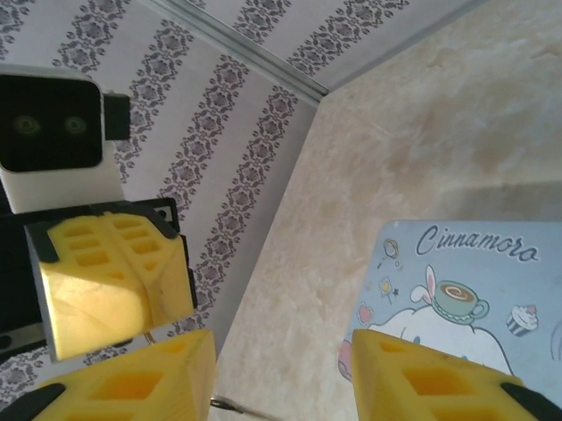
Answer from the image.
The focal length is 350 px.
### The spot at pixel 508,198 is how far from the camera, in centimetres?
I'd say 28.7 cm.

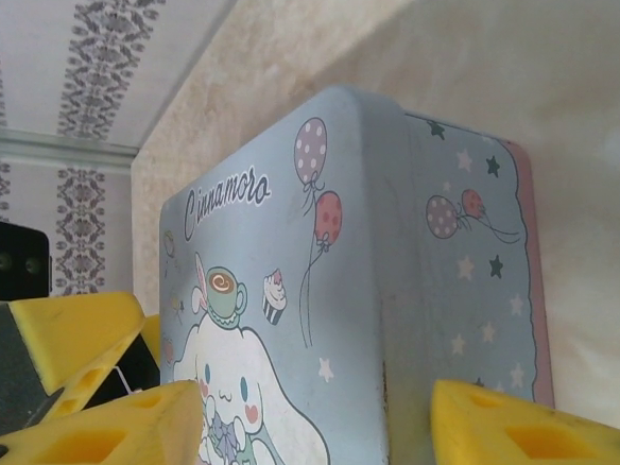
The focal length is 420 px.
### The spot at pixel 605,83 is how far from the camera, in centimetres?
I'd say 12.0 cm.

